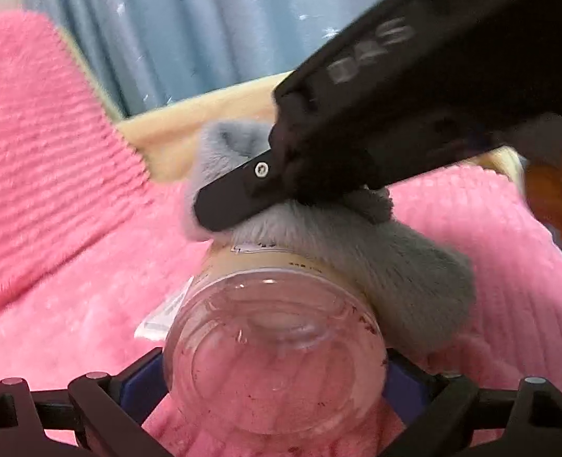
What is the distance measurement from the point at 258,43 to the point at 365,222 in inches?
21.88

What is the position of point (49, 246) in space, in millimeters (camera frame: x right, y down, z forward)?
(-282, 16, 415)

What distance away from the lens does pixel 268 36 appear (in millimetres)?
607

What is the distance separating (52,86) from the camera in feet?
1.614

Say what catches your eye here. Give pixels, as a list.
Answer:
- clear jar (273, 361)

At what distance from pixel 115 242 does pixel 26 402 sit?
42.8 centimetres

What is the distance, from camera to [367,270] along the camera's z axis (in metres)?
0.147

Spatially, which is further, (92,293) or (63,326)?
(92,293)

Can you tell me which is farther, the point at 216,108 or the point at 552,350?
the point at 216,108

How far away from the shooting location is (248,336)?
0.122 metres

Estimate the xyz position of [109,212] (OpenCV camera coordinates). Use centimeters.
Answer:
(-24.6, -2.7, 52.4)

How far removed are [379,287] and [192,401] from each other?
0.081 meters

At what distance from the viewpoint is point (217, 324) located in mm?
121

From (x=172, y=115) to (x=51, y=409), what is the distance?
1.829ft

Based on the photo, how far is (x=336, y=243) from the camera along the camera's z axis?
15.0 cm

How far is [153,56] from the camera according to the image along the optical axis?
685mm

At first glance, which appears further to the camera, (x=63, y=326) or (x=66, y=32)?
(x=66, y=32)

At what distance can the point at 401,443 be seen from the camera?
64 millimetres
